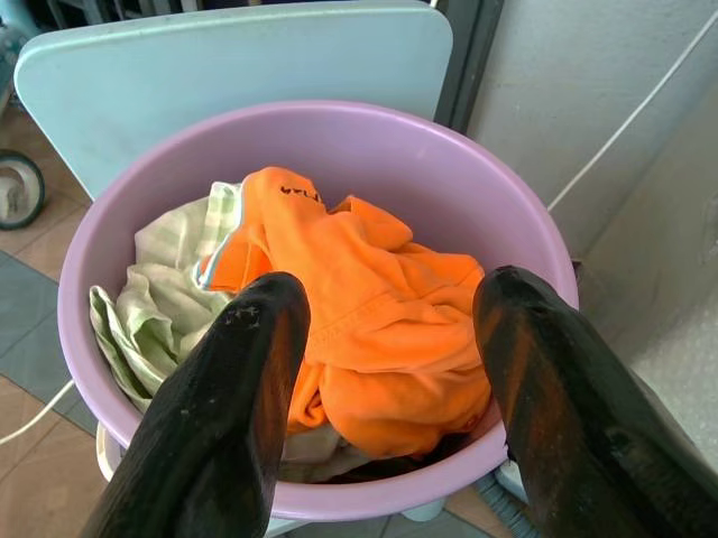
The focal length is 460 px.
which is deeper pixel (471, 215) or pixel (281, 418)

pixel (471, 215)

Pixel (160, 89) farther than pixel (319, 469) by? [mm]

93

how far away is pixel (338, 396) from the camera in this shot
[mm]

245

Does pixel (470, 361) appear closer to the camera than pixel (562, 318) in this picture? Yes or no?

no

